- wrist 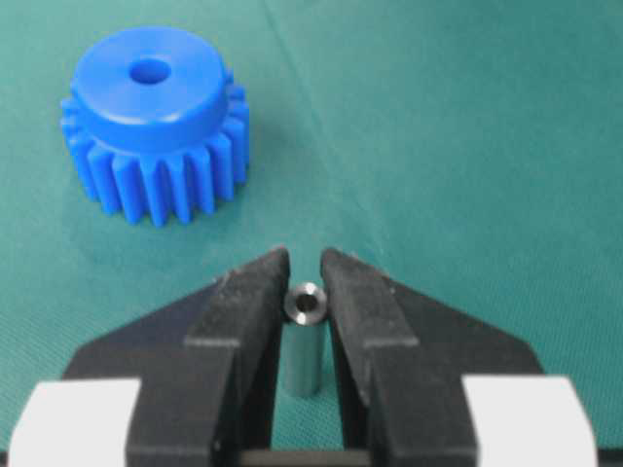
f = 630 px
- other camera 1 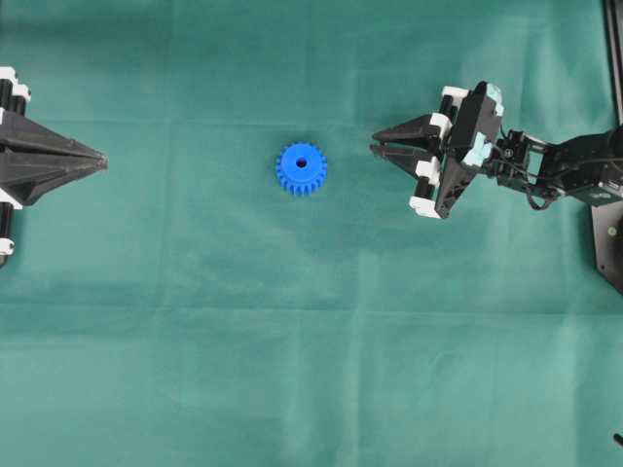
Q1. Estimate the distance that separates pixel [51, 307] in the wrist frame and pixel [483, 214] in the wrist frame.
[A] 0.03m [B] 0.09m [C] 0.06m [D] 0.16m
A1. D

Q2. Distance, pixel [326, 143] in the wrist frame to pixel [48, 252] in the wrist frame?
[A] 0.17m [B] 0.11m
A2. B

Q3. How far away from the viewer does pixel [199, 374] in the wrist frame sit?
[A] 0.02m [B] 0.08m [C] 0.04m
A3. B

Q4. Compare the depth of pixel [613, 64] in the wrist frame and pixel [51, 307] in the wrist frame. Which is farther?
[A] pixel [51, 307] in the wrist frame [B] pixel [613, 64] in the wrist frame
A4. B

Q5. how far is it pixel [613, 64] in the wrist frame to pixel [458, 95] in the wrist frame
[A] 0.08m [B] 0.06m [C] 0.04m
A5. A

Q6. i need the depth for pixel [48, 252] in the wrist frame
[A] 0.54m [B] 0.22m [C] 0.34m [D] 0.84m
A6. B

